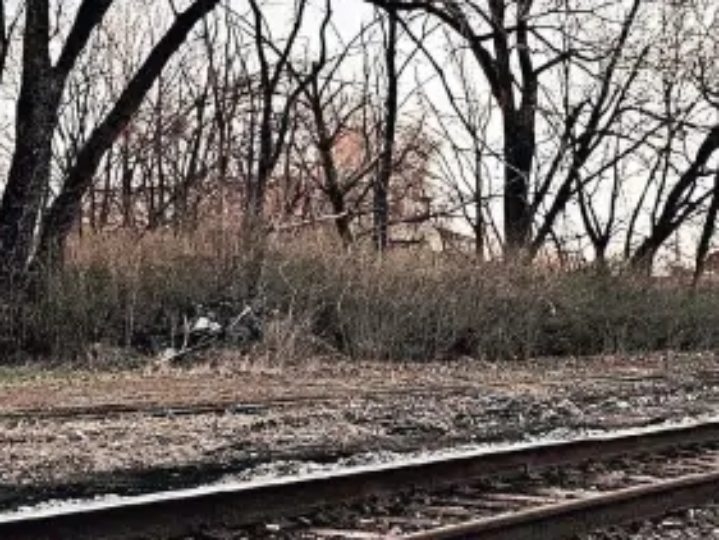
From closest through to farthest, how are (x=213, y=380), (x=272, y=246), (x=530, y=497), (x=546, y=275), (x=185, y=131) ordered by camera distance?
1. (x=530, y=497)
2. (x=213, y=380)
3. (x=272, y=246)
4. (x=546, y=275)
5. (x=185, y=131)

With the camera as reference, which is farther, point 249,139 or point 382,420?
point 249,139

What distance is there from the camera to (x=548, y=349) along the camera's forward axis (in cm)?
2765

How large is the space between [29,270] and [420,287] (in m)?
6.24

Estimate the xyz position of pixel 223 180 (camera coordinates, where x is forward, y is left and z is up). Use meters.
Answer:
(31.22, 2.85, 1.88)

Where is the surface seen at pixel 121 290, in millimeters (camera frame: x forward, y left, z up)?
(21469, 3440, -297)

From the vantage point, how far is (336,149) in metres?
34.6

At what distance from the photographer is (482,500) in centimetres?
836

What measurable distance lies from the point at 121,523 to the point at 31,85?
1717 centimetres

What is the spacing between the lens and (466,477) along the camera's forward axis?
29.2ft

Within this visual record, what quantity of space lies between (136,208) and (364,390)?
53.6ft

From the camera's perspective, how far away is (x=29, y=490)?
8642 mm

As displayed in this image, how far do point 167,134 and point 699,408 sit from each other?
20.1 meters

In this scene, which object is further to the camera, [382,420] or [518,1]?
[518,1]

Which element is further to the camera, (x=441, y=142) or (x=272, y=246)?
(x=441, y=142)

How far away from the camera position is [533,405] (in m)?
15.3

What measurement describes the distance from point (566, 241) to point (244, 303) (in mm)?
11376

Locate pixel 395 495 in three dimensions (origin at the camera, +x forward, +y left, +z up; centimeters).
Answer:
(830, -20, -126)

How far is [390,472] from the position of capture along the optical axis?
8.33m

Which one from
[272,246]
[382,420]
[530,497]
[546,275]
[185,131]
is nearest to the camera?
[530,497]

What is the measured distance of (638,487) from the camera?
8.30 m

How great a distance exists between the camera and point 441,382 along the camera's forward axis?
1871 centimetres

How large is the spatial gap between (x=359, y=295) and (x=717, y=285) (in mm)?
14573
